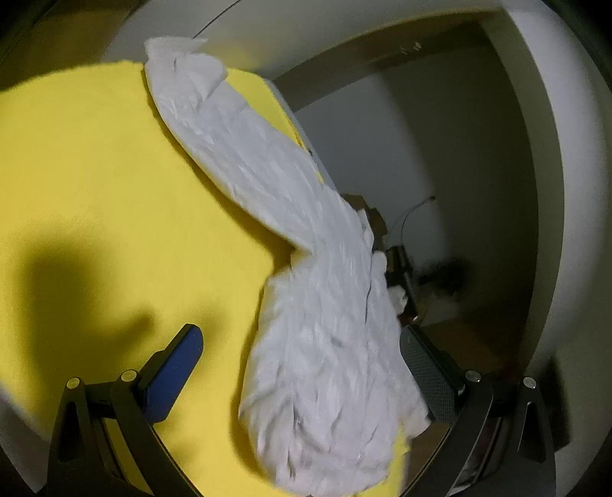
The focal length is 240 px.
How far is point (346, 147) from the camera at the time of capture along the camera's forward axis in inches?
70.71

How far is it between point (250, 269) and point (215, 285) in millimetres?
57

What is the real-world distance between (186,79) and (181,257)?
24.5 centimetres

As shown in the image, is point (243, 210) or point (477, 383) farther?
point (243, 210)

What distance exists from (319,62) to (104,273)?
1.02m

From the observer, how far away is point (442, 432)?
116.5 cm

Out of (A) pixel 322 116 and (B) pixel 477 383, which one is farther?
(A) pixel 322 116

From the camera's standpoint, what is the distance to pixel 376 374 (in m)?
0.43

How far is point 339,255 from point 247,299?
0.24m

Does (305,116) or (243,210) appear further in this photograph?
(305,116)

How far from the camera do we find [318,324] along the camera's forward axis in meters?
0.30

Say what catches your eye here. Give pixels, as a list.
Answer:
- yellow cloth (96, 199)

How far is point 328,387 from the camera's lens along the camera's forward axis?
0.851 ft

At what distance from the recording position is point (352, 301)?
0.44m

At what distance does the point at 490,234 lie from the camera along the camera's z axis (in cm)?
173.6

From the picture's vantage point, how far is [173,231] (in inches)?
7.45

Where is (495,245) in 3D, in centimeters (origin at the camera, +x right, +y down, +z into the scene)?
(194.7, -11.6, 176.3)

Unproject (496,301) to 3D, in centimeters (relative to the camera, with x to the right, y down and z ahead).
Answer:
(230.0, 52.8, 203.8)
